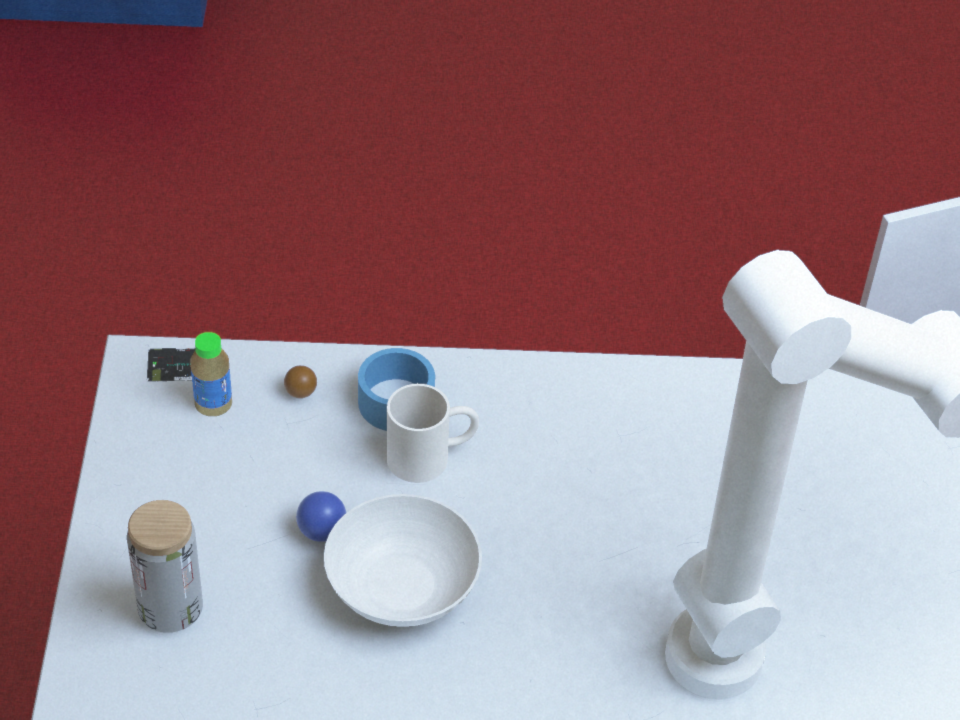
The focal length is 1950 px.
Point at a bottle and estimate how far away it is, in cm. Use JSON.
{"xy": [211, 376], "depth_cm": 226.4}
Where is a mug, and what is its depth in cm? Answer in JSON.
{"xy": [422, 432], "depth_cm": 219.4}
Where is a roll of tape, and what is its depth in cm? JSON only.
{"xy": [385, 371], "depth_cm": 235.3}
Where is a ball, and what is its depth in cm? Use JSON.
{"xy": [300, 381], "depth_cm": 231.3}
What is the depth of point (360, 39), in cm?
399.0
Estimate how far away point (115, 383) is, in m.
2.346
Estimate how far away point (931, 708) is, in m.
2.079
